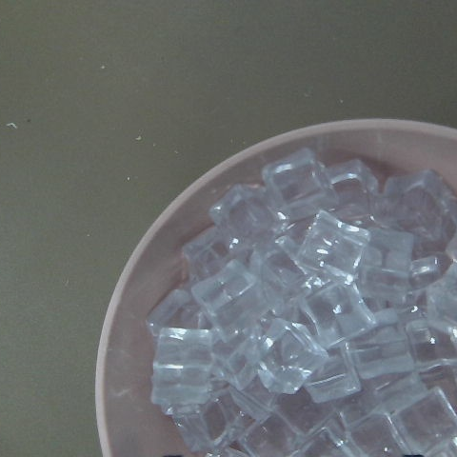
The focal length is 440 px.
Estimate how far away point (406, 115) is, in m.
0.24
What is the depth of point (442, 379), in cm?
19.9
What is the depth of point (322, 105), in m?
0.25
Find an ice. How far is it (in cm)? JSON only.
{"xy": [290, 354], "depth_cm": 18.7}
